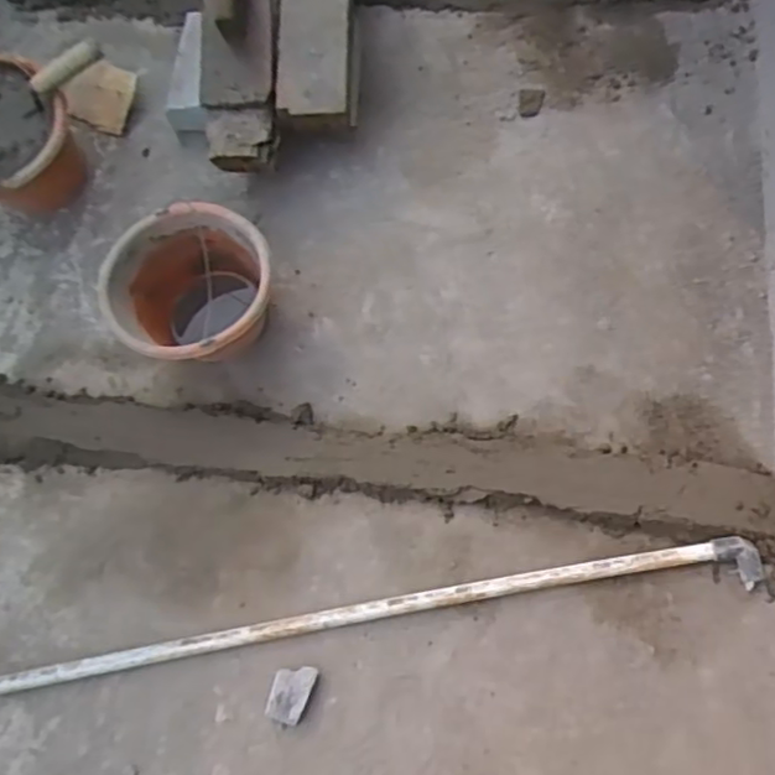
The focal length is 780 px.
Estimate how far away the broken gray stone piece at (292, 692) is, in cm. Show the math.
Edges: (304, 666), (280, 724)
Physical span ~ 9.4 cm
Apparent span = sqrt((304 - 280)**2 + (724 - 666)**2) = 63 px
Distance = focal length * physical span / apparent span = 780 * 9.4 / 63 = 116.4 cm
